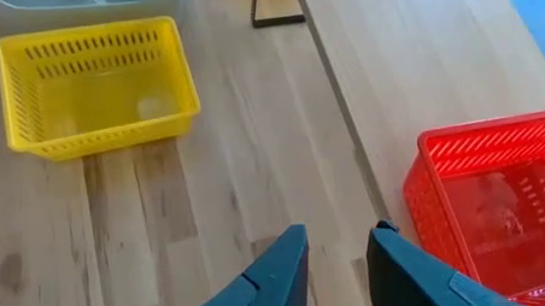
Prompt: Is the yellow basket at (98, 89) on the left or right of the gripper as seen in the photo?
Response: My answer: left.

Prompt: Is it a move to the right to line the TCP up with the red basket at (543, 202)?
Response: Yes.

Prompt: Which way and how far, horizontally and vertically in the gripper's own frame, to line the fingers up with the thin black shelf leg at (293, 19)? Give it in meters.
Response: Go 0.023 meters to the left and 0.064 meters up.

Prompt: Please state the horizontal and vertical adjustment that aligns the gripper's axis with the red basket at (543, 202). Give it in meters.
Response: The alignment correction needed for the red basket at (543, 202) in the gripper frame is 0.166 meters to the right and 0.065 meters down.

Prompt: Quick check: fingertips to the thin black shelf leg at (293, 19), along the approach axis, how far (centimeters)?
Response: It's 43.5 centimeters.

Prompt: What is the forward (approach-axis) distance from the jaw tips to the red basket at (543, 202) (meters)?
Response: I'd say 0.164 meters.

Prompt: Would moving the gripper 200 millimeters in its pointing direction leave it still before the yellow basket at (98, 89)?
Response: Yes.

